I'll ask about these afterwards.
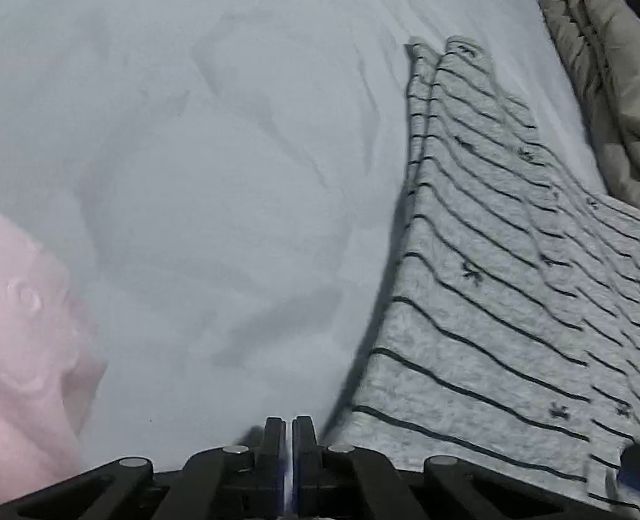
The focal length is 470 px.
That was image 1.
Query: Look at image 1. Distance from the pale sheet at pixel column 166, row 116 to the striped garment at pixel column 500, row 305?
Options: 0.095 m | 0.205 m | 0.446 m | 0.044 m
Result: 0.205 m
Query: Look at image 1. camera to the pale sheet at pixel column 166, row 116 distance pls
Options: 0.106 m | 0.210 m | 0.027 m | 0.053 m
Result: 0.210 m
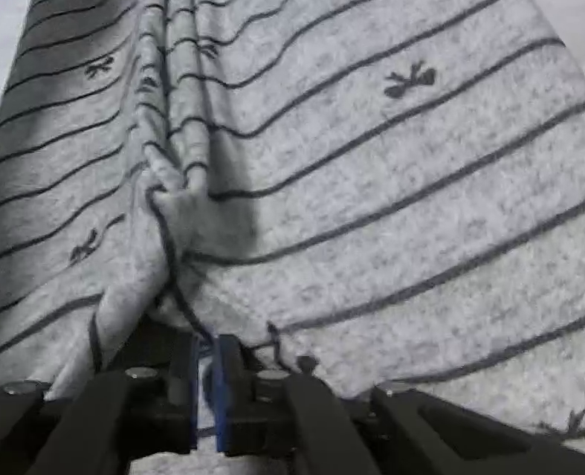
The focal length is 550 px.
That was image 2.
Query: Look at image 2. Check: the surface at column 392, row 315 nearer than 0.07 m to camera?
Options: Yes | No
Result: No
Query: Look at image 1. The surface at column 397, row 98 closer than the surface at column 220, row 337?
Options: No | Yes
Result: No
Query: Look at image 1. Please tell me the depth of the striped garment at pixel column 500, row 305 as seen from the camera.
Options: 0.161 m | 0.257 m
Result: 0.257 m
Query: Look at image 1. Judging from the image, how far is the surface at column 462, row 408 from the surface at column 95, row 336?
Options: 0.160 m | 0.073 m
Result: 0.160 m
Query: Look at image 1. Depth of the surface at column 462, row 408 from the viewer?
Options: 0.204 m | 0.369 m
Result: 0.204 m
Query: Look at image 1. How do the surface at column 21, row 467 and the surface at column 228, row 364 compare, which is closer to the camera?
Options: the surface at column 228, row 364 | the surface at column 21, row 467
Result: the surface at column 21, row 467
